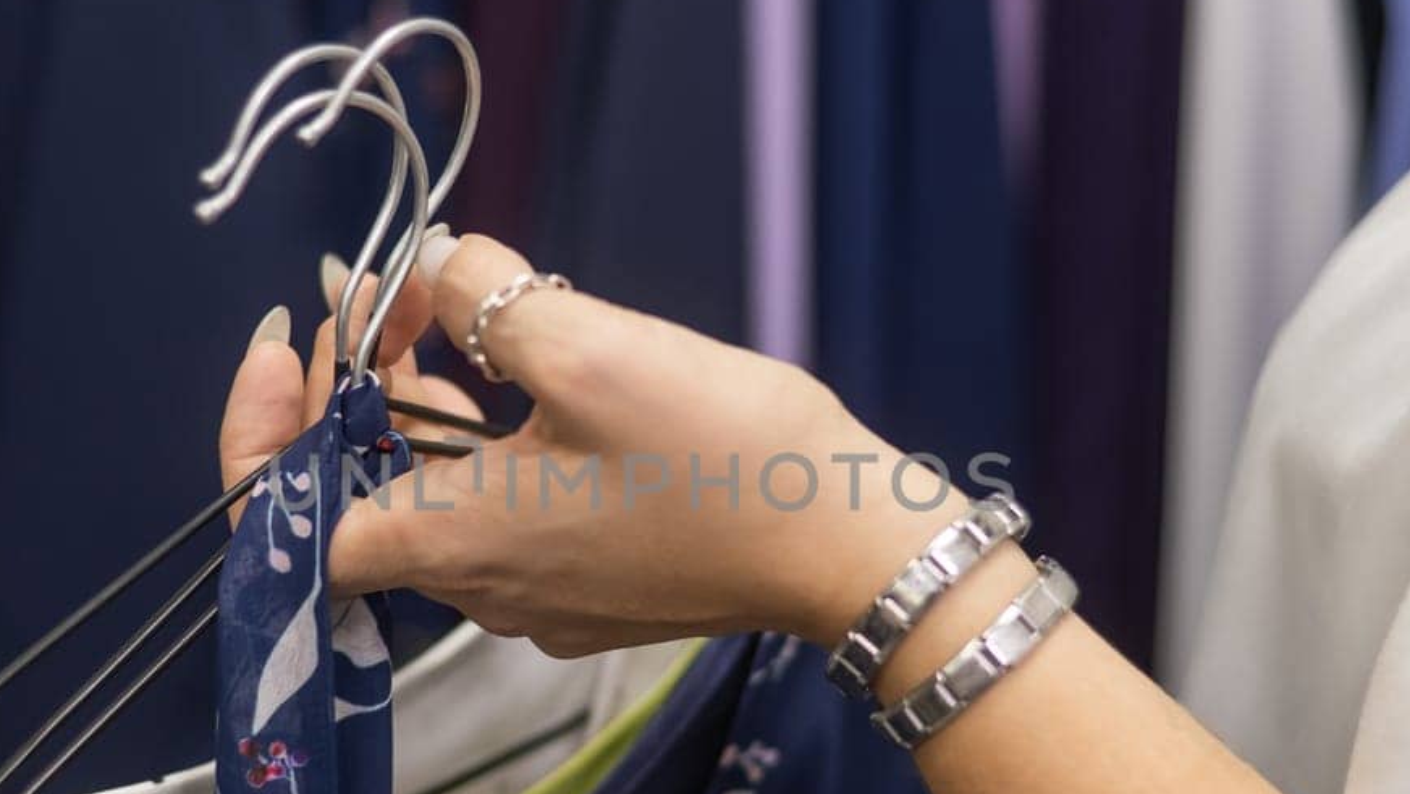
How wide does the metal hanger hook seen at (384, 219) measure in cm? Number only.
5.1
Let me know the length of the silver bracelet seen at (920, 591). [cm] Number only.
6.1
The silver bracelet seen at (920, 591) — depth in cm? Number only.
50.8
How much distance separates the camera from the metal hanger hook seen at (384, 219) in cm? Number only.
51.4
